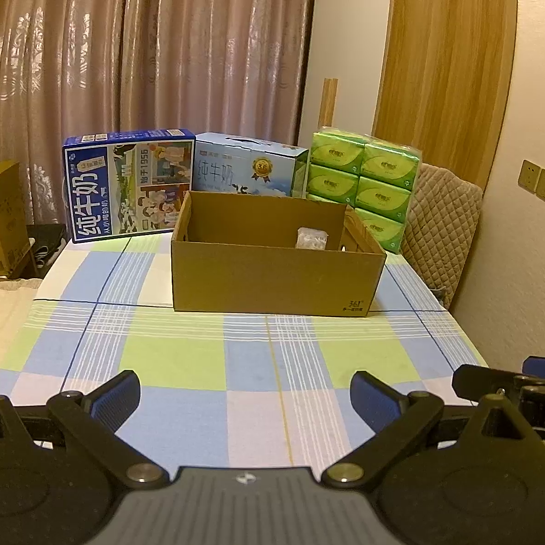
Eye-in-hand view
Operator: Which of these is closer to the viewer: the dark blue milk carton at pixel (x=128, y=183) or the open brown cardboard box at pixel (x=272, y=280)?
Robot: The open brown cardboard box.
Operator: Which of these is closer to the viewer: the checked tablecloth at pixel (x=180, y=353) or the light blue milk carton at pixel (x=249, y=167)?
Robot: The checked tablecloth.
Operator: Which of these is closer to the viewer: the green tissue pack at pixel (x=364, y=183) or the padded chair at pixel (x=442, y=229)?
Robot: The green tissue pack.
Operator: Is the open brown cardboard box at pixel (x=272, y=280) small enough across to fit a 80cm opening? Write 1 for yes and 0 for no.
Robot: 1
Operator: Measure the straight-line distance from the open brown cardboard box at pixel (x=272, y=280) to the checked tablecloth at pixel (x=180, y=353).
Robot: 17.5cm.
